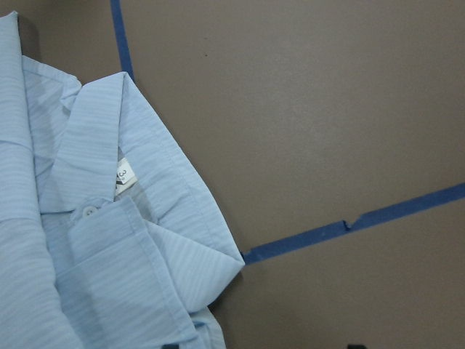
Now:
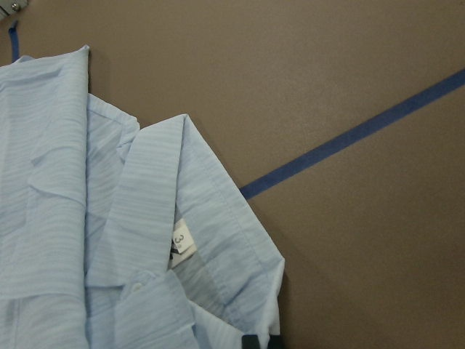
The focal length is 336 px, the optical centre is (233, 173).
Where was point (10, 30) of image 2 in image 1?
out of view
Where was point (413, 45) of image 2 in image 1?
out of view
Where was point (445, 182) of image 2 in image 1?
out of view
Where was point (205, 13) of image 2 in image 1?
[344, 14]
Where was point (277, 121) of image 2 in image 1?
[427, 145]
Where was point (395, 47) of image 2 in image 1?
out of view
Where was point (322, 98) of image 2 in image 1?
out of view
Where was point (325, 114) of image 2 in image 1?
out of view
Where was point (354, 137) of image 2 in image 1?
out of view
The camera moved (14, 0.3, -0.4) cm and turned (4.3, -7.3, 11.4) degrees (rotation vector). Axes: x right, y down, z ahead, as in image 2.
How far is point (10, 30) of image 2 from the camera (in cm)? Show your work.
Match in image 1: out of view, so can't triangulate
Depth ≈ 41.1 cm
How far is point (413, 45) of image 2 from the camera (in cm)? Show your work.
Match in image 1: out of view, so can't triangulate
Depth ≈ 23.1 cm
